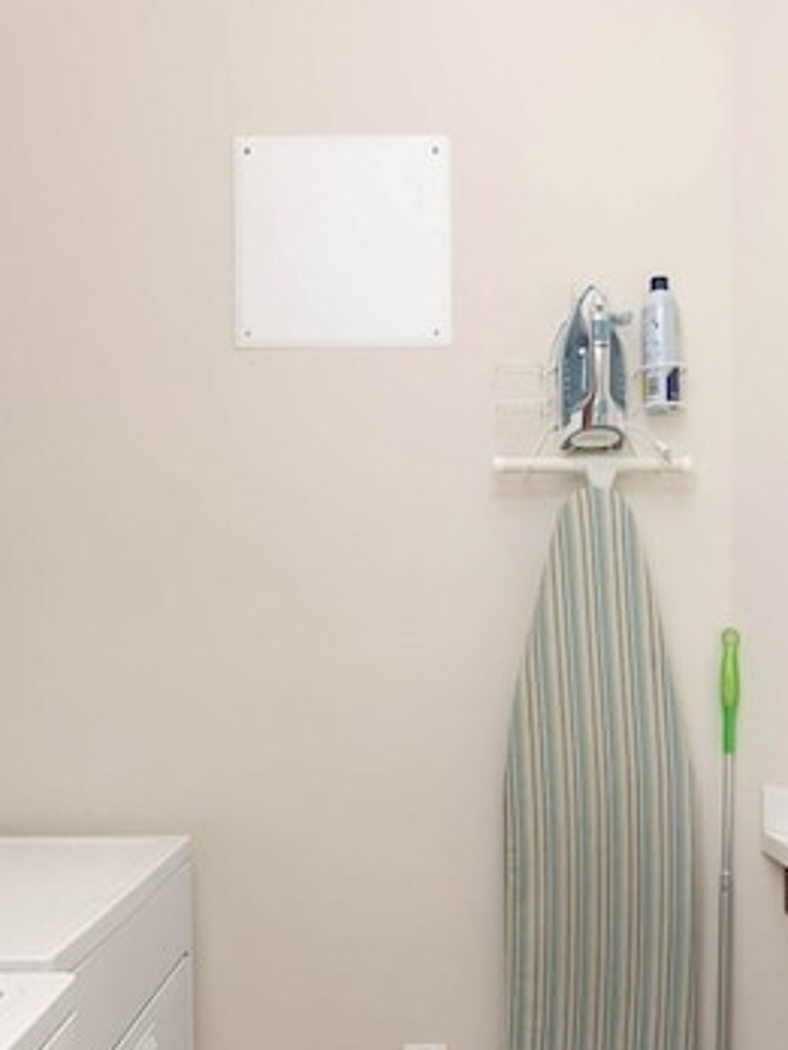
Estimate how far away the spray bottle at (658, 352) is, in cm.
165.6
